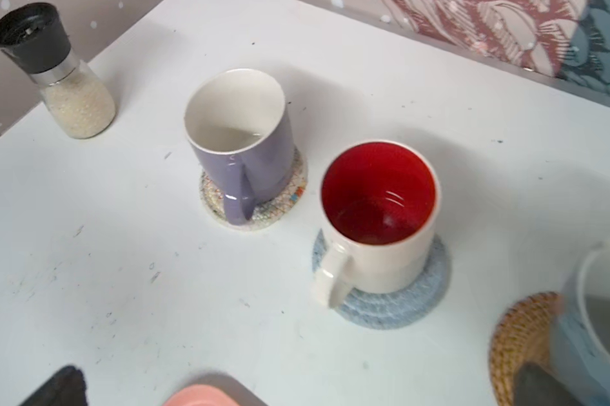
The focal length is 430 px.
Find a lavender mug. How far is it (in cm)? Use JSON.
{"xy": [247, 120], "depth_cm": 41.2}
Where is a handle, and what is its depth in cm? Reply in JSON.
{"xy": [333, 286], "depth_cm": 29.1}
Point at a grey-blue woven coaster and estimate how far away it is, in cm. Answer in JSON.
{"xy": [376, 310], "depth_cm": 33.5}
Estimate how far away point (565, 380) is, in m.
0.28
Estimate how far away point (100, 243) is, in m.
0.41
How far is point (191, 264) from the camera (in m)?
0.38
